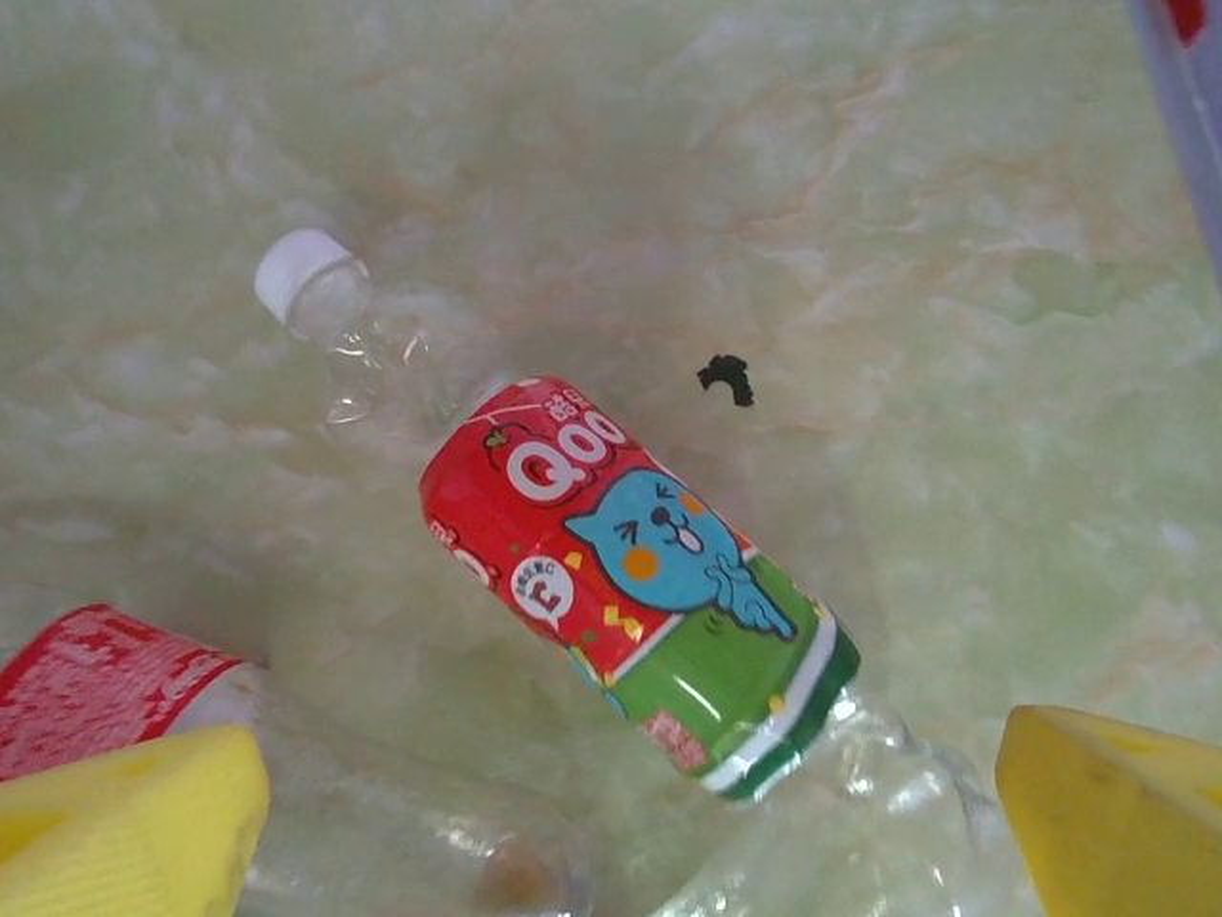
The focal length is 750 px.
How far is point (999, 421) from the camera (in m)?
0.262
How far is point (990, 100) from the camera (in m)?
0.285
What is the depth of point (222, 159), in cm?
27.4
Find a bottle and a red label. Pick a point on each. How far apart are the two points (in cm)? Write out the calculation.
Bottle: pixel (697, 639), depth ≈ 18.7 cm
Red label: pixel (516, 488), depth ≈ 19.4 cm
Difference across the image ≈ 6.0 cm
Depth difference = 19.4 - 18.7 = 0.7 cm
Distance = √(difference across the image² + depth difference²) = √(6.0² + 0.7²) = 6.0 cm
